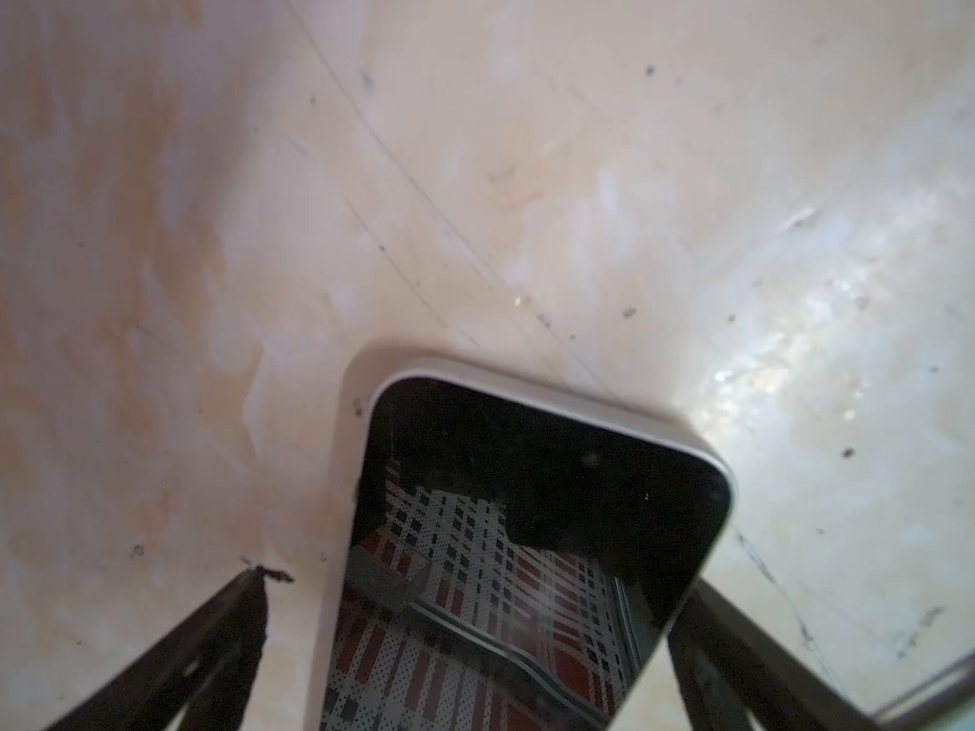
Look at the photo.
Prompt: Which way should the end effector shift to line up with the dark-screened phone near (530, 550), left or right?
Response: Right, no doubt.

